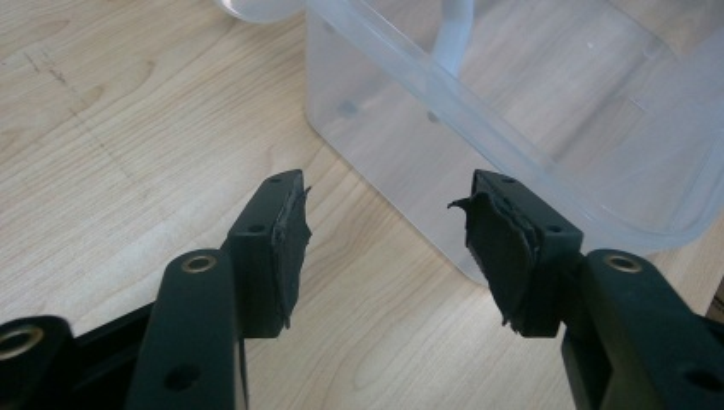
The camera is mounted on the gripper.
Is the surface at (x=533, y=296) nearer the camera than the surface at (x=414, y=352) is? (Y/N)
Y
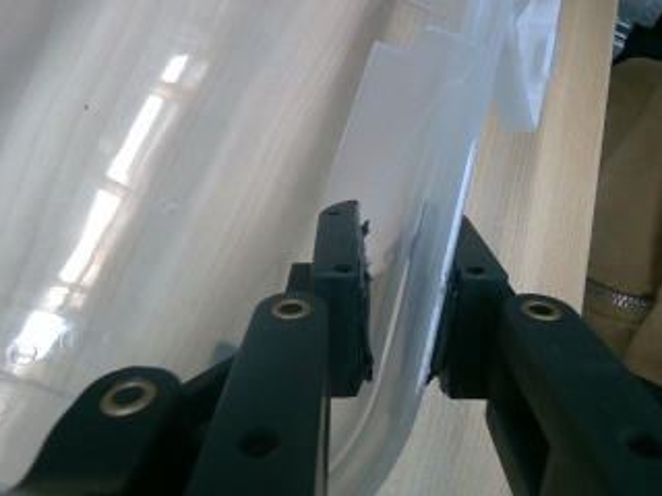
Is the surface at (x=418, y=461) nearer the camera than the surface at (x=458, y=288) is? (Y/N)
N
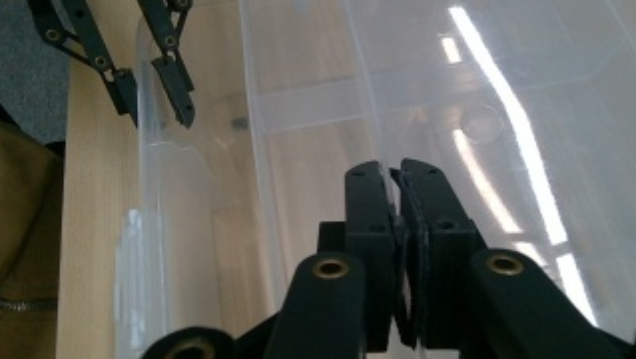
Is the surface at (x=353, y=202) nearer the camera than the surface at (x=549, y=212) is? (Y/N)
Y
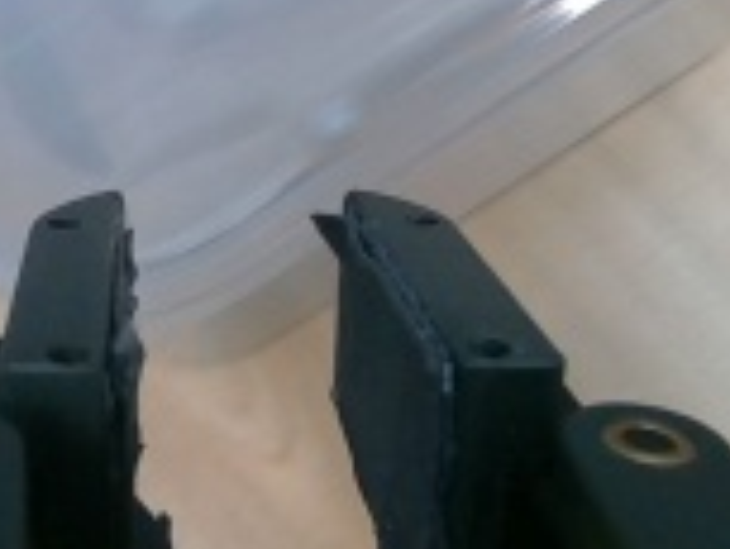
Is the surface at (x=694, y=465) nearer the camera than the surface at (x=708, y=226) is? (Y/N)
Y
